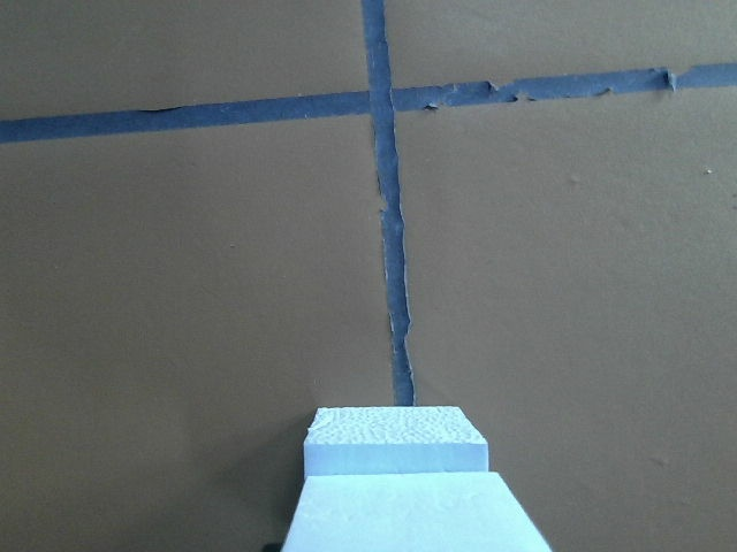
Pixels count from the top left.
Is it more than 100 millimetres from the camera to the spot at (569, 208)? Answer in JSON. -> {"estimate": true}
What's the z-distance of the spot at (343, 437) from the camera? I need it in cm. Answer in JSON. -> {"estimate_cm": 17.6}
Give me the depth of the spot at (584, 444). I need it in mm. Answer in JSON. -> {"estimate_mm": 229}
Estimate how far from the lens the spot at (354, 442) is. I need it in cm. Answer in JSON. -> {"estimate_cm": 17.1}
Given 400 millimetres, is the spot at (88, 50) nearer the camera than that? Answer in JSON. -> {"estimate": true}
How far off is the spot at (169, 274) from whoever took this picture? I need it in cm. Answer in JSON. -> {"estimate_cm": 22.8}
